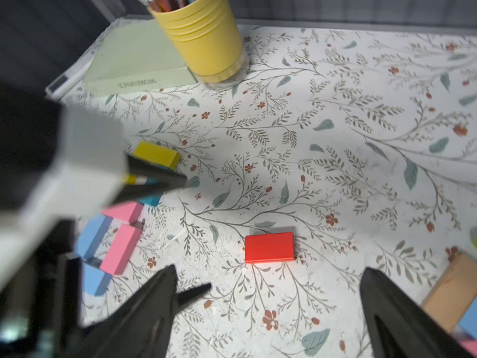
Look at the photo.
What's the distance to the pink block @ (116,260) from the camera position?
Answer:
roughly 0.314 m
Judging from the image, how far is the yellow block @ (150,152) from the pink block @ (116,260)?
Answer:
roughly 0.160 m
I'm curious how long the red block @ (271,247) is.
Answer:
roughly 0.060 m
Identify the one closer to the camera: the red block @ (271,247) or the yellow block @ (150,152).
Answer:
the red block
